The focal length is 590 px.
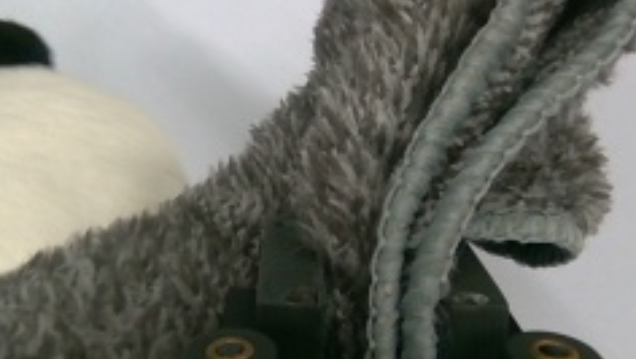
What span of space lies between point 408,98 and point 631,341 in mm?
158

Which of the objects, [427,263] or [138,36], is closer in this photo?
[427,263]

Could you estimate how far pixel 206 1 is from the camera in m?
0.25

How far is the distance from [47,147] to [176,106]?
0.10 metres

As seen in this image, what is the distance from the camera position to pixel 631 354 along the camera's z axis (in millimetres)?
195

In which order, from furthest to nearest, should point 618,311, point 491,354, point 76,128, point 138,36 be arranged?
point 138,36
point 618,311
point 76,128
point 491,354

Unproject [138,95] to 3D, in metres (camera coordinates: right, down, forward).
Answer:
(-0.074, -0.034, 0.243)

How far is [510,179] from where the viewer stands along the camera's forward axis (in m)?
0.09

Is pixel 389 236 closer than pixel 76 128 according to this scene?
Yes

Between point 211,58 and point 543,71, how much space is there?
17.7 cm

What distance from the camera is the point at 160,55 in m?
0.25

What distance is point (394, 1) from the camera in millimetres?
89

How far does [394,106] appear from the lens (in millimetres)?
87

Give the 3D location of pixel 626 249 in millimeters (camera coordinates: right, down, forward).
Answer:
(108, 25, 204)

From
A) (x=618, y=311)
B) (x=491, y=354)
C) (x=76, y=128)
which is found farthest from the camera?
(x=618, y=311)

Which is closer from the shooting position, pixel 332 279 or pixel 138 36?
pixel 332 279

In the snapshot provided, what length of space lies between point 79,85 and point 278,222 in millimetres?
92

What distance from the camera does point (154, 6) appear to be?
25.2 centimetres

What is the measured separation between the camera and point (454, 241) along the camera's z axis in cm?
8.0

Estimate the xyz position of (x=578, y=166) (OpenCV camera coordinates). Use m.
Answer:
(0.042, -0.002, 0.095)

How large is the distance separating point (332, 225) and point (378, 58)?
0.03m

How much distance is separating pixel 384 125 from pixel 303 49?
159 mm

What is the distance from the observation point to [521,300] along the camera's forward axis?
0.668ft
